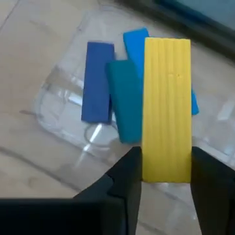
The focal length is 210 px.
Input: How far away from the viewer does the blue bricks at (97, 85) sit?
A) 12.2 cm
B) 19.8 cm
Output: B
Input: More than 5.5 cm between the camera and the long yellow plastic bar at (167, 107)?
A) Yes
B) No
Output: A
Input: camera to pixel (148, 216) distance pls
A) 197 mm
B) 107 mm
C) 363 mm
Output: A
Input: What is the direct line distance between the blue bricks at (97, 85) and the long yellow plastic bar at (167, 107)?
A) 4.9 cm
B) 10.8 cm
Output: B
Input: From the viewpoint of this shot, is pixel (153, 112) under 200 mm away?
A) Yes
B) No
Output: A
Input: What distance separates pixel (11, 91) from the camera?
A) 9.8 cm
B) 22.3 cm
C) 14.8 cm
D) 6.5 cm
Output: B
